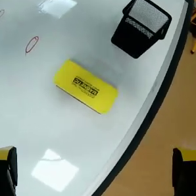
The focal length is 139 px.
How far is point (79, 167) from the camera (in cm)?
23.0
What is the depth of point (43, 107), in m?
0.24
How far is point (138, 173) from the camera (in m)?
1.00
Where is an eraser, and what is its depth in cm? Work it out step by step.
Location: (85, 87)
Opposite edges: (58, 69), (112, 104)
Span in pixels = sqrt((112 - 58)**2 + (104 - 69)**2) = 64 px
Physical span ~ 11.1 cm
Distance = focal length * physical span / span in pixels = 139 * 11.1 / 64 = 24.1 cm
